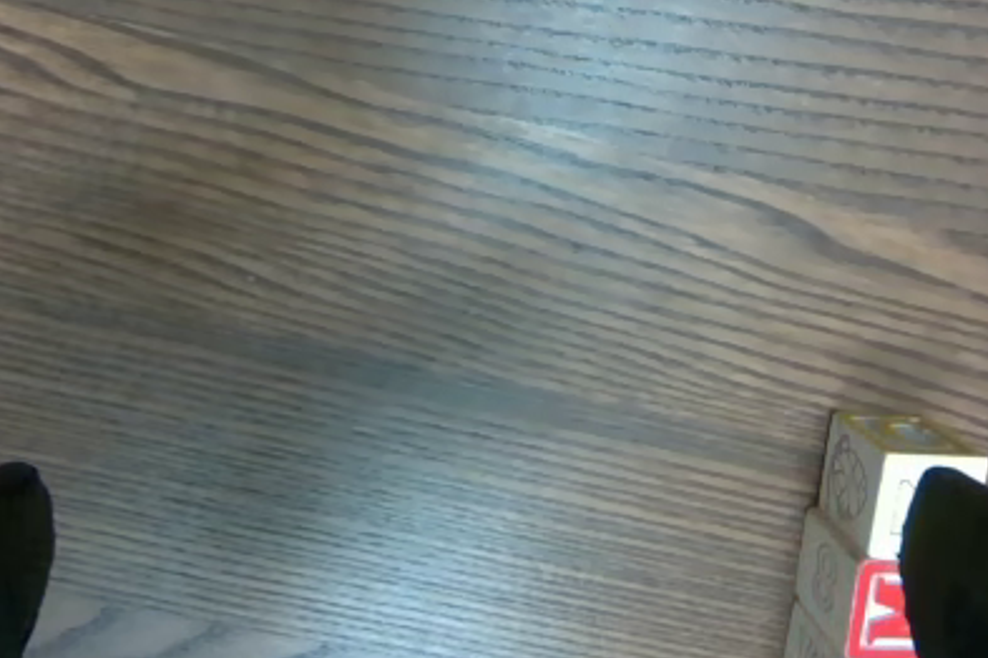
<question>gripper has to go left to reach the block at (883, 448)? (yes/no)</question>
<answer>no</answer>
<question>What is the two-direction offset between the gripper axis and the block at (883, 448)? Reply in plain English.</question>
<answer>The sideways and vertical offset from the gripper's axis to the block at (883, 448) is 112 millimetres right and 76 millimetres down.</answer>
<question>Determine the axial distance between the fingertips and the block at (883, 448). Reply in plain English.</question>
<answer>Along where the gripper points, the separation between its tips and the block at (883, 448) is 98 millimetres.</answer>
